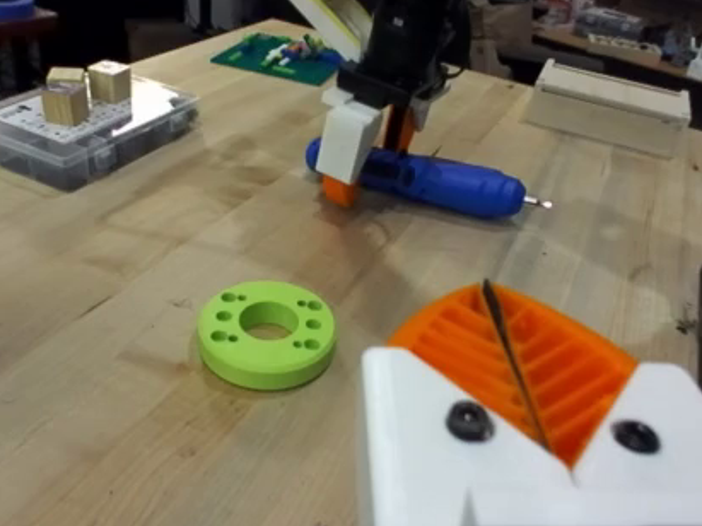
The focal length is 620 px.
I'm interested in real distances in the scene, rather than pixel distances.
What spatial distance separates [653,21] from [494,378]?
89.36 inches

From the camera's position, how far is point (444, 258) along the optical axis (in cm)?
51.4

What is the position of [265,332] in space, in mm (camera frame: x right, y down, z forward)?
(-57, 46, 411)

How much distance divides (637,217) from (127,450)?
1.702 feet

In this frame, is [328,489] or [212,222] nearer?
[328,489]

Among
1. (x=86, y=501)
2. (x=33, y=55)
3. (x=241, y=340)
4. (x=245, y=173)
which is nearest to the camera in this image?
(x=86, y=501)

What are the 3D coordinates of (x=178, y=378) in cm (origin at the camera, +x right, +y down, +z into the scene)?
(-10.4, 6.9, 37.1)

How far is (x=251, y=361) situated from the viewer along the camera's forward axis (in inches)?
14.38

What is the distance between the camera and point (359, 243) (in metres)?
0.513

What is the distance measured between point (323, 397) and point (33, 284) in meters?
0.217

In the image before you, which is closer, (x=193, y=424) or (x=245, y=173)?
(x=193, y=424)

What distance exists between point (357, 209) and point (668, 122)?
1.442 ft

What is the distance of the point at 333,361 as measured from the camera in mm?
401

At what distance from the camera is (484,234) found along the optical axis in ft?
1.810

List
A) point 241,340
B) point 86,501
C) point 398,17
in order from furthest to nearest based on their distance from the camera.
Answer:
point 398,17
point 241,340
point 86,501

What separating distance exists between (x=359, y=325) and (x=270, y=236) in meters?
0.117

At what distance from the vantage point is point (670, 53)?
5.965 ft

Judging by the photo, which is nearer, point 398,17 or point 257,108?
point 398,17

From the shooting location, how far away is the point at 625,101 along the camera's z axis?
765 mm

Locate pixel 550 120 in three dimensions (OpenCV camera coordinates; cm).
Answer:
(25.0, -17.8, 78.7)

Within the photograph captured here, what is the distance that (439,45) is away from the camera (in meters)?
0.503

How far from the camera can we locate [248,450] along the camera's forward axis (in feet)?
1.109

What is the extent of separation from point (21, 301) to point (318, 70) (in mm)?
543
